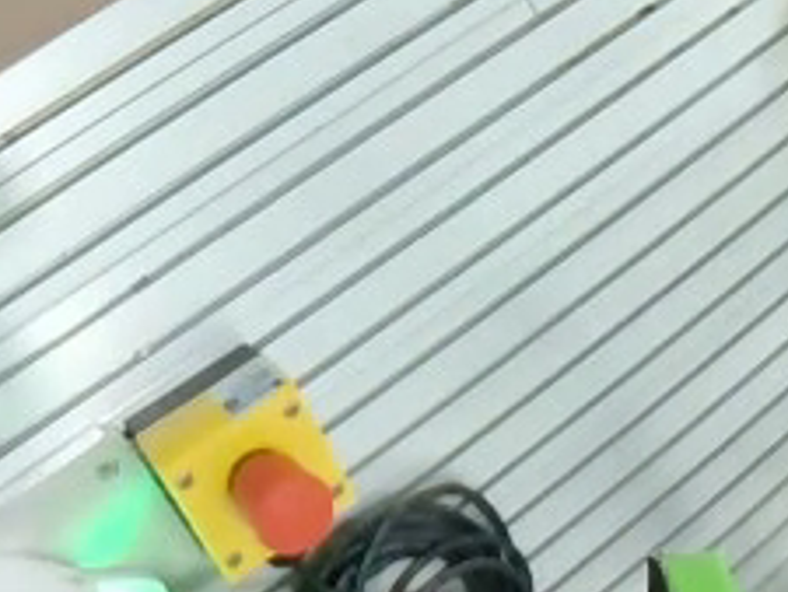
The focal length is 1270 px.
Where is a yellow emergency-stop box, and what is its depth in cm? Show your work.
Location: (232, 446)
Edges: (180, 509), (314, 419)
Apparent size = √((314 − 180)² + (509 − 419)²) = 161 px
Real size ≈ 7.2 cm
Depth = focal length × real size / apparent size = 1270 × 7.2 / 161 = 56.8 cm
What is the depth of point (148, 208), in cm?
58.0
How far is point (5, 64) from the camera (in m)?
0.401
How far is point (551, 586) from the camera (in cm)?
73.0
